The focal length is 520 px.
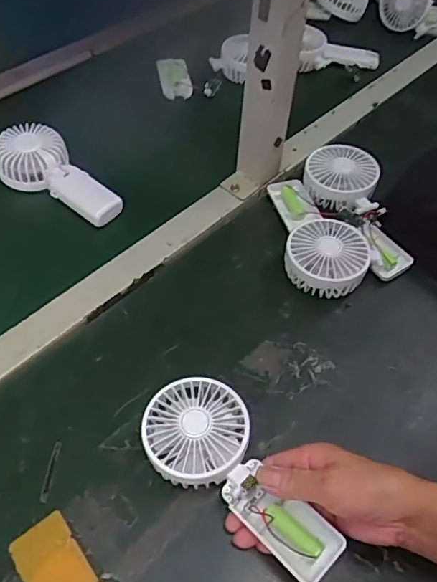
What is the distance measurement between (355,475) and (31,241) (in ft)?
1.392

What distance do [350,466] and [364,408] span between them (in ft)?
0.370

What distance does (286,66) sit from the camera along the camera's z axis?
0.524 metres

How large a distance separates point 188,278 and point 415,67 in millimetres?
535

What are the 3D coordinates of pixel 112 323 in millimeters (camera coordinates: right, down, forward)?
(-108, 33, 532)

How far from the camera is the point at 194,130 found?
2.762ft

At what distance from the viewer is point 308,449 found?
0.414 meters

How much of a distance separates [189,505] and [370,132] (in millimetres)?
538

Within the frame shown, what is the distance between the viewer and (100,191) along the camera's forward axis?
2.030 ft

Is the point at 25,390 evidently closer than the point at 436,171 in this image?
Yes

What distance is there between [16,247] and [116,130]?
33.0 centimetres

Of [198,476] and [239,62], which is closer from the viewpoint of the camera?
[198,476]

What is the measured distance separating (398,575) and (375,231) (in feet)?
1.165

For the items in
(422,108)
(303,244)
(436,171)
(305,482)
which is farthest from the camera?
(422,108)

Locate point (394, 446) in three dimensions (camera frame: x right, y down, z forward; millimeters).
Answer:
(158, 140, 473)

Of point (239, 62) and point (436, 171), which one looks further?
point (239, 62)

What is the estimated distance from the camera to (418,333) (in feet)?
1.781

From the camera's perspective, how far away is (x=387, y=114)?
2.499 ft

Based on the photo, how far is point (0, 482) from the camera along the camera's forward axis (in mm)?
437

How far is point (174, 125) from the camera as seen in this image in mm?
828

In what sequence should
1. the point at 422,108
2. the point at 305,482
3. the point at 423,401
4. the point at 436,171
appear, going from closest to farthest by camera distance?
the point at 305,482 → the point at 423,401 → the point at 436,171 → the point at 422,108

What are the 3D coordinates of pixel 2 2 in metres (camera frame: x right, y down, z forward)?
(-0.390, -0.522, 0.939)

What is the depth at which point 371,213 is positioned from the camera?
0.612m
